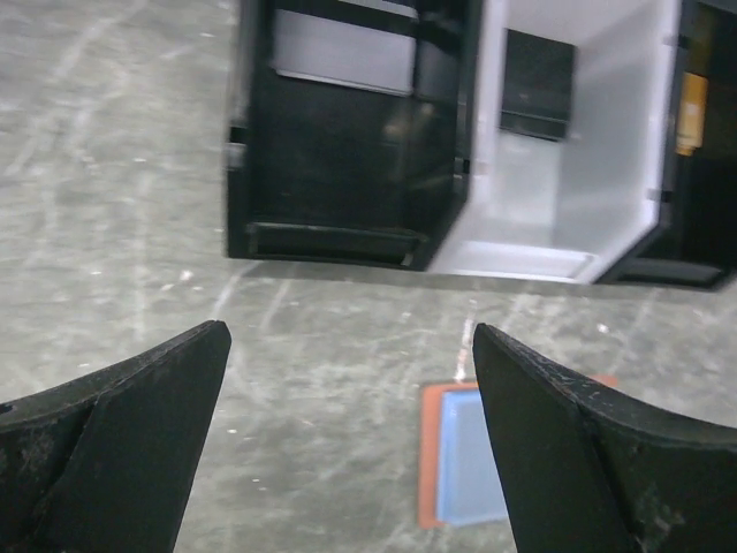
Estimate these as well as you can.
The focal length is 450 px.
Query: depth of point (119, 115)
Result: approx. 10.1 in
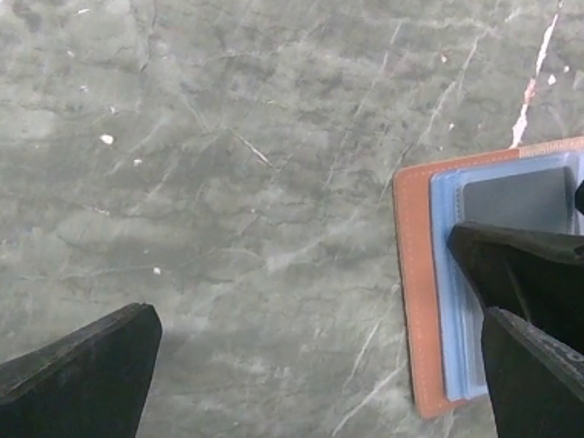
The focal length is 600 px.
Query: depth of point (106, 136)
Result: approx. 7.5 in
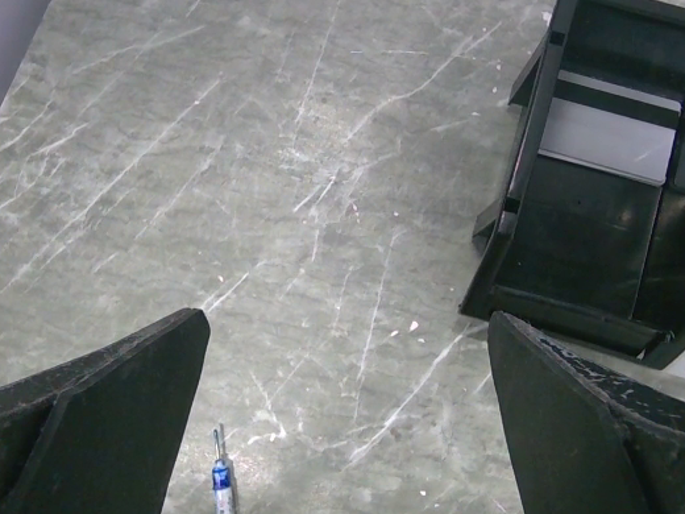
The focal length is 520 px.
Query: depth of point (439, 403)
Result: approx. 12.5 in
